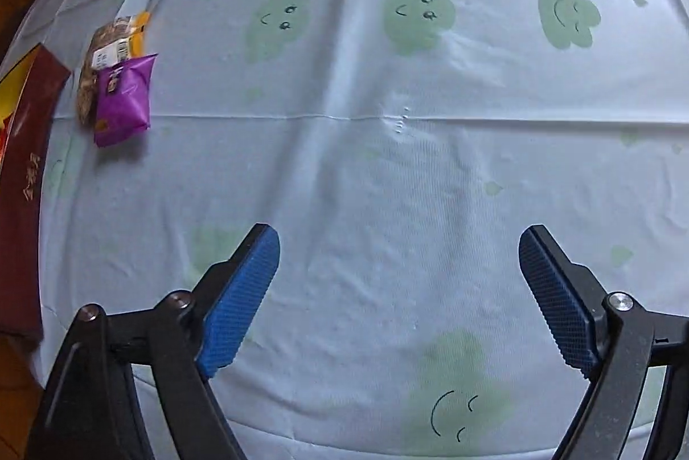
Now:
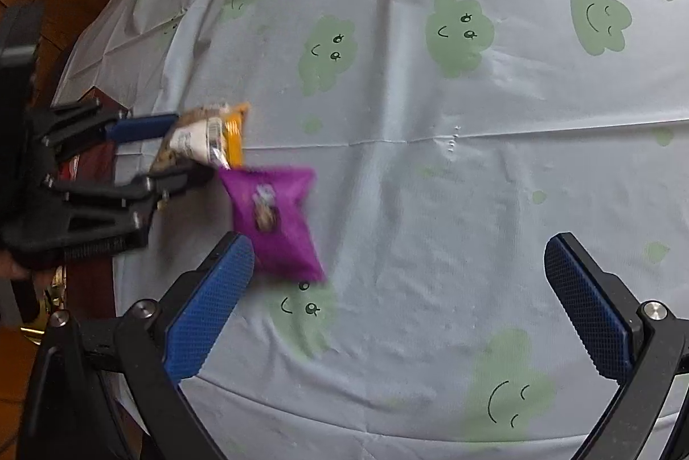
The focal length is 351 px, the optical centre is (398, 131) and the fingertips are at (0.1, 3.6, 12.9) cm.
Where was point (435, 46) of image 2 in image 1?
[392, 23]
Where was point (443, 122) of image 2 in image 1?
[392, 101]
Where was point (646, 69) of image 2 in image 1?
[613, 69]
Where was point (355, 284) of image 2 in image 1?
[284, 271]
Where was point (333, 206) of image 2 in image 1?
[266, 182]
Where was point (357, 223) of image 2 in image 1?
[290, 204]
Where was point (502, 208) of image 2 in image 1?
[452, 197]
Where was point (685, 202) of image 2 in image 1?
[650, 206]
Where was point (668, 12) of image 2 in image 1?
[639, 17]
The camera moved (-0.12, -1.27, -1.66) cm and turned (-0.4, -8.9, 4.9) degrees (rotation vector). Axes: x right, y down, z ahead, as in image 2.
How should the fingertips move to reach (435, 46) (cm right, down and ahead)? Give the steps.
Match in image 1: (392, 23)
Lens distortion: small
With the camera's turn undone = (392, 23) rotated by (0.4, 8.9, -4.9) degrees = (437, 18)
Parallax in y = 18 − 46 = -28 px
Pixels from centre = 18 − 131 = -113 px
Depth = (focal length × move down − pixels from centre × move ahead) ÷ parallax = (351 × (-1.27) − (-113) × (-1.66)) ÷ (-28) = (-445.77 − 187.58) ÷ (-28) = -633.35 ÷ (-28) = 22.6 cm
Right of the camera ≈ 2.5 cm
Down from the camera ≈ -5.6 cm
From the fingertips = (right, down, depth) − fingertips = (2.5, -5.6, 22.6) − (0.1, 3.6, 12.9) = (2.4, -9.2, 9.7) cm
Between the fingers? no
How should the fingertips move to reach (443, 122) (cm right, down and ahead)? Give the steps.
Match in image 1: (392, 101)
Lens distortion: small
With the camera's turn undone = (392, 101) rotated by (0.4, 8.9, -4.9) degrees = (444, 97)
Parallax in y = 97 − 122 = -25 px
Pixels from centre = 97 − 131 = -34 px
Depth = (focal length × move down − pixels from centre × move ahead) ÷ parallax = (351 × (-1.27) − (-34) × (-1.66)) ÷ (-25) = (-445.77 − 56.44) ÷ (-25) = -502.21 ÷ (-25) = 20.1 cm
Right of the camera = (x − centre x) × depth ÷ focal length = (443 − 398) × 20.1 ÷ 351 = 2.6 cm
Down from the camera = (y − centre y) × depth ÷ focal length = (122 − 131) × 20.1 ÷ 351 = -0.5 cm
From the fingertips = (right, down, depth) − fingertips = (2.6, -0.5, 20.1) − (0.1, 3.6, 12.9) = (2.5, -4.1, 7.2) cm
Between the fingers? no
